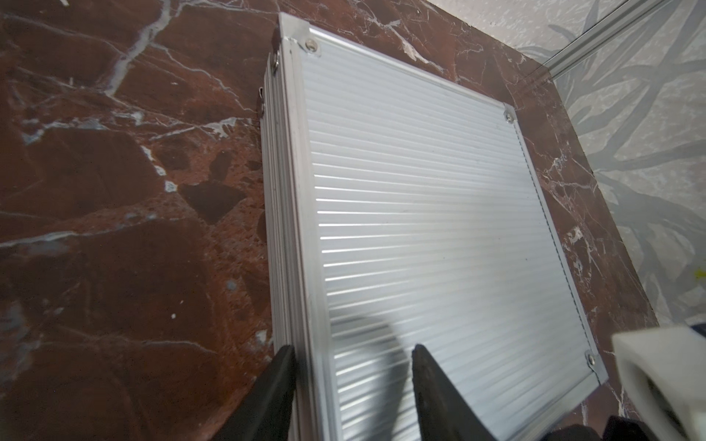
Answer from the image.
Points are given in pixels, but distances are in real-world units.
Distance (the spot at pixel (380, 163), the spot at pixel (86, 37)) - 170 millimeters
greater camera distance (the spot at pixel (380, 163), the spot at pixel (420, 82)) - the spot at pixel (420, 82)
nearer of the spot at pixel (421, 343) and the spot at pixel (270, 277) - the spot at pixel (421, 343)
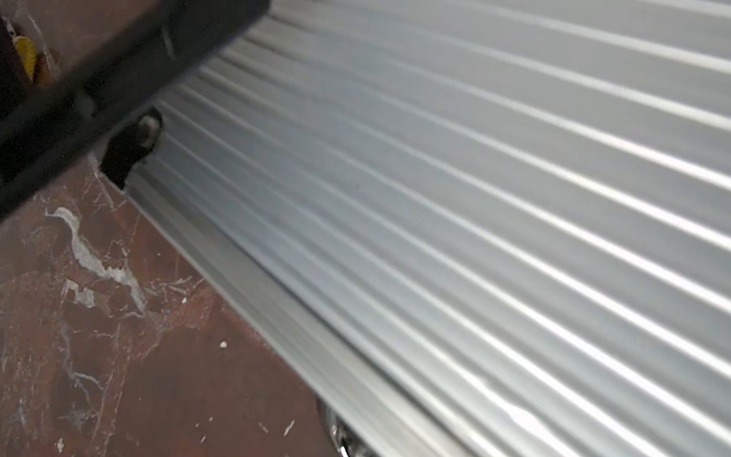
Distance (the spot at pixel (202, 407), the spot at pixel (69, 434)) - 102 millimeters
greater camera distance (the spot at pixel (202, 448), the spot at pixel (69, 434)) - the spot at pixel (69, 434)
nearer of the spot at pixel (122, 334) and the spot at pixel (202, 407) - the spot at pixel (202, 407)
